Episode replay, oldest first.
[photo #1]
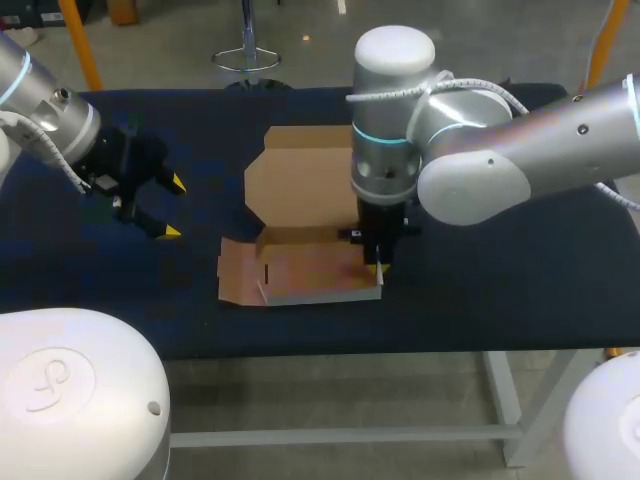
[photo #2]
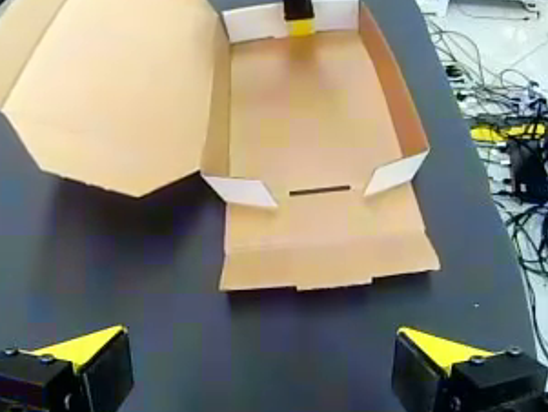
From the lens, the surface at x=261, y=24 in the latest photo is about 352mm away.
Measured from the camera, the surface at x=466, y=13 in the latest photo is 1519mm away.
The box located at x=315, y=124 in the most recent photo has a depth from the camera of 304mm.
